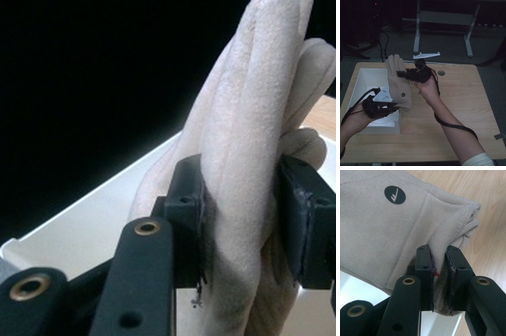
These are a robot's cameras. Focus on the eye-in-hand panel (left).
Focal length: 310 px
1. How far does the camera sit from the glove near [244, 174]?
(A) 2 inches
(B) 3 inches
(B)
2. What's the depth to point [263, 81]?
(A) 2 inches
(B) 3 inches
(C) 4 inches
(B)
3. What distance separates point [303, 182] from the camera?
(A) 2 inches
(B) 3 inches
(B)
4. What is the true 3D distance from point [263, 81] to the glove near [244, 174]?
(A) 2 inches
(B) 1 inch
(B)
5. Find the distance between point [188, 270] and the camera.
(A) 10 inches
(B) 5 inches
(C) 7 inches
(D) 3 inches
(D)
6. Any idea how far point [225, 102] is from point [188, 270]? No need to be exact.
2 inches
